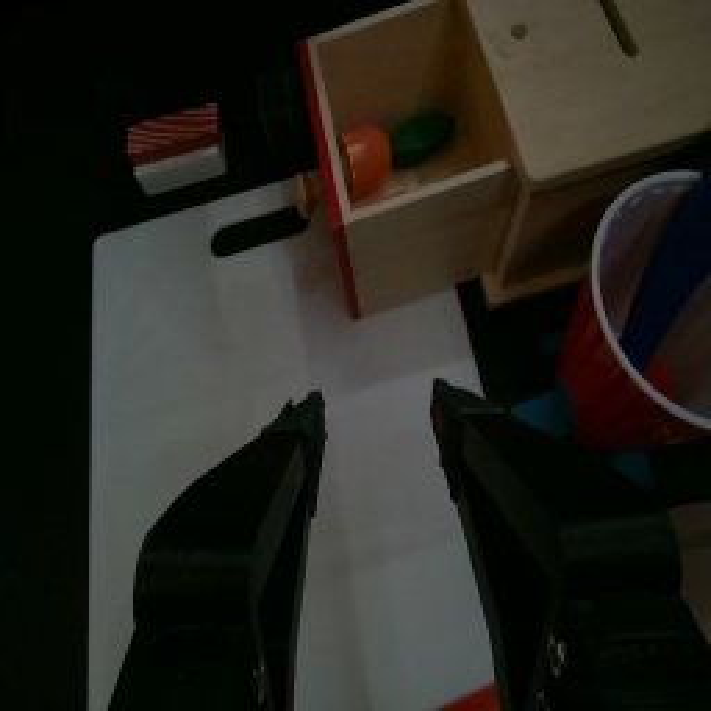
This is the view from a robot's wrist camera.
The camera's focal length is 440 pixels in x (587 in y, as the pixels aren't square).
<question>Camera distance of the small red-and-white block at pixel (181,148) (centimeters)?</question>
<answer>Depth: 35.4cm.</answer>
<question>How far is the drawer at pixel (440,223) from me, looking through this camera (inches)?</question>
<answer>The camera is 10.2in from the drawer at pixel (440,223).</answer>
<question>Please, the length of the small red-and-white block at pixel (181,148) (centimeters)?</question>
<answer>I'd guess 7.6cm.</answer>
